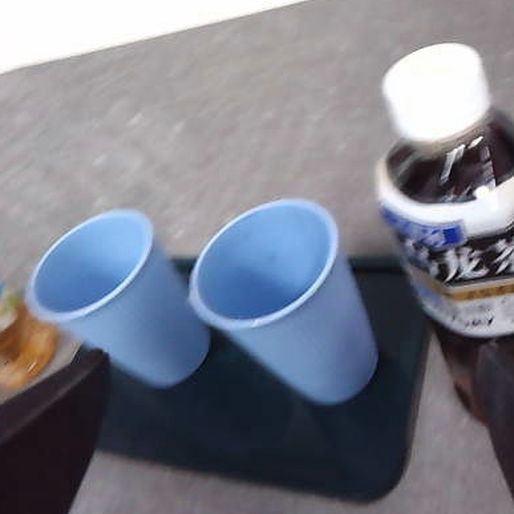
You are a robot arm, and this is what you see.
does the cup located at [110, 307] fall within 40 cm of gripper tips Yep.
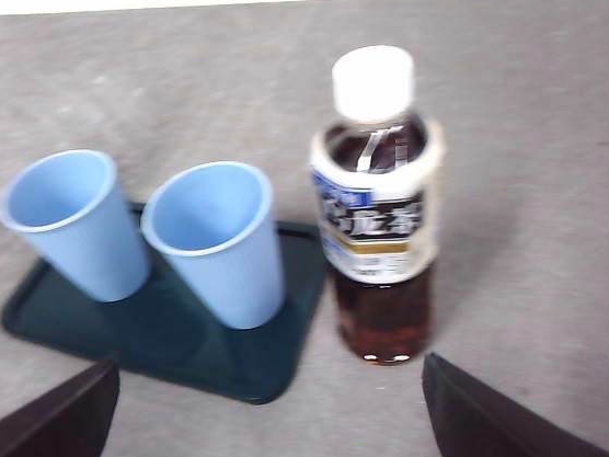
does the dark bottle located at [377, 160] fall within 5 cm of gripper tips Nope.
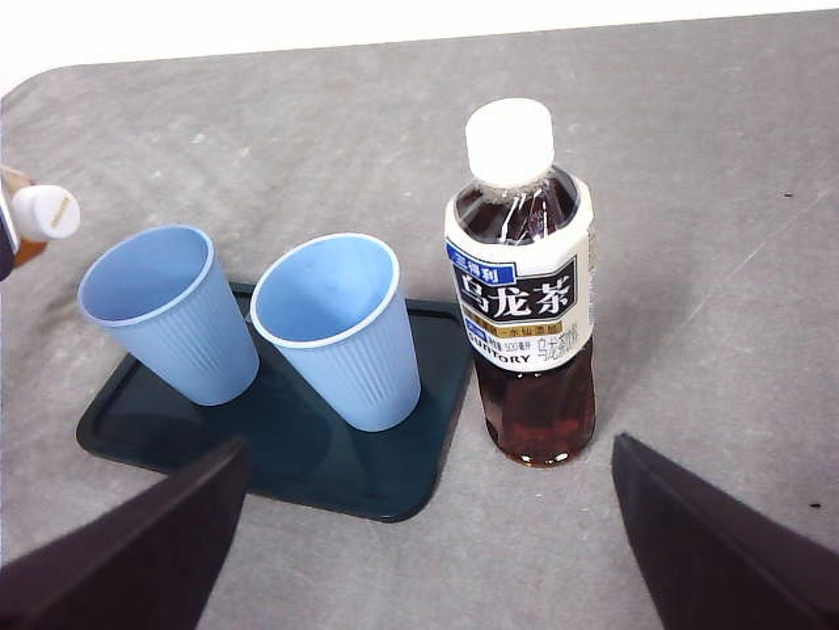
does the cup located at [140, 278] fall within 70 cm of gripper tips Yep.
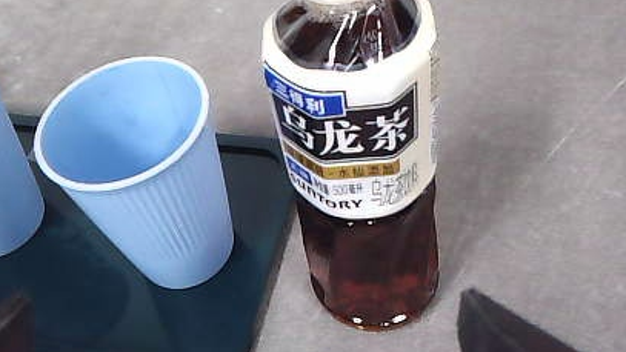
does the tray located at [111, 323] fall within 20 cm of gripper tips Nope.
